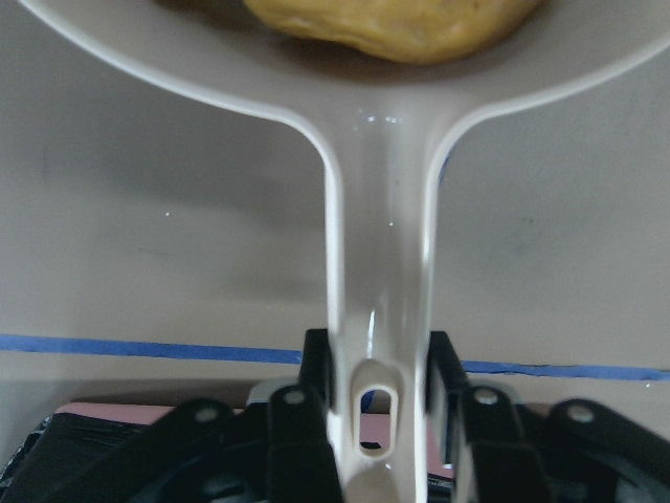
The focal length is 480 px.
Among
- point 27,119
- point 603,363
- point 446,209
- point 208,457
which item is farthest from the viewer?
point 603,363

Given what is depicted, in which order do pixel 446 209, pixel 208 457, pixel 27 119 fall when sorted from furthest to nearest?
pixel 446 209, pixel 27 119, pixel 208 457

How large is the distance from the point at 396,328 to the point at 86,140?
0.131 m

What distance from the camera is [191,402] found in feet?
0.340

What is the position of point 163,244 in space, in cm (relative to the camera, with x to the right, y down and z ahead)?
(-7.3, -0.2, 20.1)

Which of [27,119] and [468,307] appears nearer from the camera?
[27,119]

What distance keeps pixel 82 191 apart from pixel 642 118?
0.230 metres

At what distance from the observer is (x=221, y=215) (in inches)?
7.79

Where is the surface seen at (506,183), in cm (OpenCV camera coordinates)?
(7.2, -2.9, 20.8)

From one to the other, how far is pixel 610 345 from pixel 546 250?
80mm

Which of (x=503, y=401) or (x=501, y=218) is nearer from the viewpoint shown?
(x=503, y=401)

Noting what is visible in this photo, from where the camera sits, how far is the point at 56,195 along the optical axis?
18.6 centimetres

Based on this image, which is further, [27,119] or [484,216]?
[484,216]

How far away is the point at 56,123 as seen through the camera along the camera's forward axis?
0.174 meters

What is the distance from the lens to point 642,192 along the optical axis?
0.724 ft

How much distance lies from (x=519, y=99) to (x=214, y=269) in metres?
0.138

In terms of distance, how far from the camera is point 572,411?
0.102m

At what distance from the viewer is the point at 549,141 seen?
0.663ft

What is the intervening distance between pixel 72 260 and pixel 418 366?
5.80 inches

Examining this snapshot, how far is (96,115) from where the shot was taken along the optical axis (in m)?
0.174

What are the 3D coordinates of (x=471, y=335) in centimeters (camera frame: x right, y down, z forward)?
(6.7, 4.4, 24.7)

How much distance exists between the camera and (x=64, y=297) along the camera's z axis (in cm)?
20.7

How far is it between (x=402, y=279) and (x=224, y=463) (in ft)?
0.239
